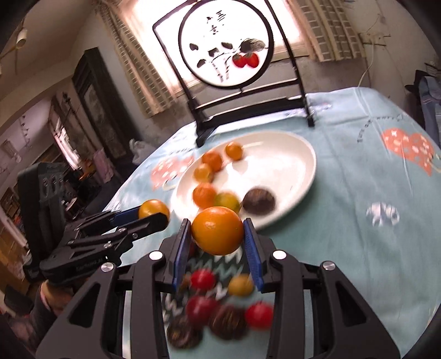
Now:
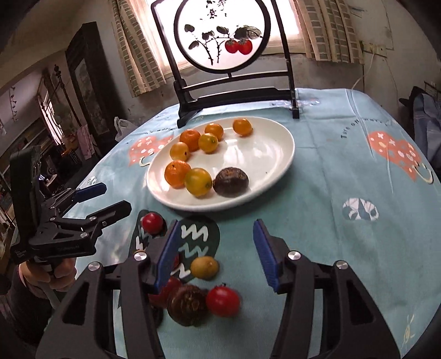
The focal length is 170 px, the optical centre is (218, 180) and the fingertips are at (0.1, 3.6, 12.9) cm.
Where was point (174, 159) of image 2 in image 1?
[199, 182]
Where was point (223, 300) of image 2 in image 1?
[260, 314]
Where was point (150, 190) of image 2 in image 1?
[178, 214]
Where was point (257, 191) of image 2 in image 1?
[286, 208]
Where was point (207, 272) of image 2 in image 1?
[244, 289]
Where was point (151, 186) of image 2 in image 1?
[179, 210]
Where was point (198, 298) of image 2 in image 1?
[238, 316]
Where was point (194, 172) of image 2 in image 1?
[222, 196]
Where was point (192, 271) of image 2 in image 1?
[230, 290]
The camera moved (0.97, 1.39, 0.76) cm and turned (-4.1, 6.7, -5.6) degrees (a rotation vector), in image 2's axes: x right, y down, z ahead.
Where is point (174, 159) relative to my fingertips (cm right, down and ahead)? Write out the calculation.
In image 1: (199, 182)
Lens distortion: small
Corrected for the turn = (199, 182) rotated by (4.1, -6.7, 5.6) degrees = (179, 167)
Shift in y = 167 - 159 = 8 px, too small to triangulate
Depth by eye ~ 31.5 cm
Right of the camera ~ -8.4 cm
Down from the camera ~ -4.0 cm
Offset = (right, down, depth) - fingertips = (-8.4, -4.0, 31.5) - (0.1, 3.6, 12.9) = (-8.5, -7.6, 18.6) cm
Between the fingers? no
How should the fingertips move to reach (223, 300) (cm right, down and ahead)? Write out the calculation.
In image 1: (260, 314)
Lens distortion: too large to triangulate
Depth by eye ~ 11.6 cm
Right of the camera ~ 0.4 cm
Down from the camera ~ 10.0 cm
Offset = (right, down, depth) - fingertips = (0.4, 10.0, 11.6) - (0.1, 3.6, 12.9) = (0.3, 6.4, -1.3) cm
Between the fingers? no
